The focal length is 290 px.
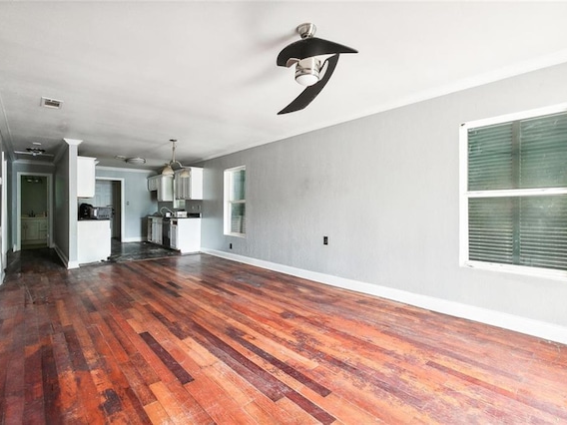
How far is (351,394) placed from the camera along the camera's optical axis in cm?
175

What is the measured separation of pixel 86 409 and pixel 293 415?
3.68ft

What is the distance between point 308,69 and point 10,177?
331 inches

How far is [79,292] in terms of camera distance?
3815 mm

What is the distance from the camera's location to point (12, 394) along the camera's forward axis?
174cm

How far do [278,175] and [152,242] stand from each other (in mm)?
5523

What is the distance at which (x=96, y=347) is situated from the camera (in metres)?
2.30

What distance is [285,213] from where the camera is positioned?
5020 millimetres

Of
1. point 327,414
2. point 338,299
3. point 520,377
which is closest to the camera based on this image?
point 327,414

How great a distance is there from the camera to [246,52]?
7.65ft

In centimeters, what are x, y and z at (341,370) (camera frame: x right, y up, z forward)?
(40, -108, 201)

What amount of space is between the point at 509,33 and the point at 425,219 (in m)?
1.79

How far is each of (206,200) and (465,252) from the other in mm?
5797

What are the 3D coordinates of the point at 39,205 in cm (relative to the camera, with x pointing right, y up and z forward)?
(-741, 23, 905)

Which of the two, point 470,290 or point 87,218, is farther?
point 87,218

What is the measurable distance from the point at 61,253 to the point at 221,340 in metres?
5.94

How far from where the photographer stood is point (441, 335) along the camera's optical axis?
255 centimetres

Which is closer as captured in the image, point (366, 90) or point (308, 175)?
point (366, 90)

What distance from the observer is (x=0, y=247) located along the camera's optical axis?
4515 mm

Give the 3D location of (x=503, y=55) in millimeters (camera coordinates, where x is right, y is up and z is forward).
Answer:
(1820, 1300, 2399)

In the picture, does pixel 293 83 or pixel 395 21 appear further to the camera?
pixel 293 83

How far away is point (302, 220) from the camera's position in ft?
15.4

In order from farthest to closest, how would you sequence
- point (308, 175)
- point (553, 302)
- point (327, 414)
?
point (308, 175)
point (553, 302)
point (327, 414)
